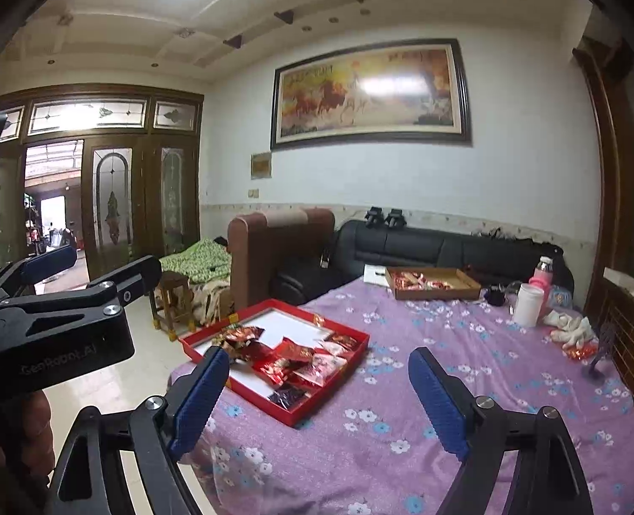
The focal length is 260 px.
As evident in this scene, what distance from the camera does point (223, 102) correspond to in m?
2.924

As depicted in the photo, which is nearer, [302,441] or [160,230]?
[302,441]

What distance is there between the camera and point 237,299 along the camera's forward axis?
1.686 meters

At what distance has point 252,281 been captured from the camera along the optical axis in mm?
1625

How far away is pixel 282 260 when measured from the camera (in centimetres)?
181.4

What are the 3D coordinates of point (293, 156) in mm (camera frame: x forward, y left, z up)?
(2484, 234, 1021)

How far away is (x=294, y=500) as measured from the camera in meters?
0.190

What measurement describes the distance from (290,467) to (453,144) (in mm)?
2130

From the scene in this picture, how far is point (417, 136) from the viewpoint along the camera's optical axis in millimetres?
1800

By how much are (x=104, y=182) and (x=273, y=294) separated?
7.994 ft

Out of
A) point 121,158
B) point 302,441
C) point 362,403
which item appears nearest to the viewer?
point 302,441

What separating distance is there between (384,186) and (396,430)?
2001 mm

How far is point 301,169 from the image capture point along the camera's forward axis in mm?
2461

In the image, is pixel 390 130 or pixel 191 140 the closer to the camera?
pixel 390 130

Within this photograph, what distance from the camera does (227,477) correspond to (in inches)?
10.22

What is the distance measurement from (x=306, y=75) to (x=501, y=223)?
227.0 centimetres

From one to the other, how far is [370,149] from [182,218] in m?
2.573

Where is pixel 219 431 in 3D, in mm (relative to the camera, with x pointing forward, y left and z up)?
(273, 132, -230)

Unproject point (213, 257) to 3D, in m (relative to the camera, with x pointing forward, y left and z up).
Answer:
(2.529, 1.059, 0.012)

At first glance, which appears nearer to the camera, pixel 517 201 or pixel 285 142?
pixel 517 201

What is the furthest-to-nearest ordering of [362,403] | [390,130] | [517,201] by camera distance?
1. [390,130]
2. [517,201]
3. [362,403]

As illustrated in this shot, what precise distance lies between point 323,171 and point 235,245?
3.890 feet

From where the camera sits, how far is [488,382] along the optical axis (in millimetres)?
358
